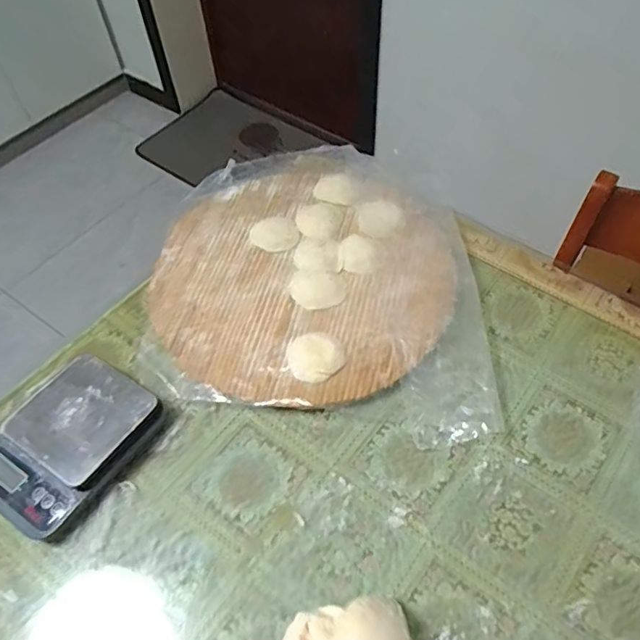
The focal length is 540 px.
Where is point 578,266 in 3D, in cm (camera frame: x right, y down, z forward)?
(70.5, -14.4, 143.5)

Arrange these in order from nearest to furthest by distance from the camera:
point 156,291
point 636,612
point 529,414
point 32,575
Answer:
point 636,612
point 32,575
point 529,414
point 156,291

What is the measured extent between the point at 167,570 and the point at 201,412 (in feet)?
0.569

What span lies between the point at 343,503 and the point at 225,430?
164mm

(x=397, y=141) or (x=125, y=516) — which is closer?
(x=125, y=516)

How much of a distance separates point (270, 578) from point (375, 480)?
0.145 m

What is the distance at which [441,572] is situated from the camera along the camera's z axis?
1.696ft

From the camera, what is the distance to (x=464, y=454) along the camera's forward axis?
0.583 metres

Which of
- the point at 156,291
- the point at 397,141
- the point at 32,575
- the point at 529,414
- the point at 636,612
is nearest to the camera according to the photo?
the point at 636,612

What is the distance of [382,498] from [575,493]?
20.7 cm

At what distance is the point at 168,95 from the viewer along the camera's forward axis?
7.389 feet

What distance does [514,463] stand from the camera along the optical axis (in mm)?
574

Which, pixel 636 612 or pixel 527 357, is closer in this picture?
pixel 636 612

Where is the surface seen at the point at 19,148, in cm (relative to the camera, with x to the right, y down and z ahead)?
(-104.4, -59.4, 200.5)

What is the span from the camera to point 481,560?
0.520m

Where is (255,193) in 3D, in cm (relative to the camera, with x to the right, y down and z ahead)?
(-9.5, -18.7, 83.1)

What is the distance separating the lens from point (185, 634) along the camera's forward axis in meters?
0.498

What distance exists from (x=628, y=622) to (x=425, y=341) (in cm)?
35.3

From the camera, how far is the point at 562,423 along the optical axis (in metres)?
0.598

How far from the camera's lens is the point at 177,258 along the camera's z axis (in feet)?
2.479

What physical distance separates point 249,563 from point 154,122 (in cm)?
199.7

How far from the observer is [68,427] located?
1.934 ft

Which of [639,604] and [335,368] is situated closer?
[639,604]
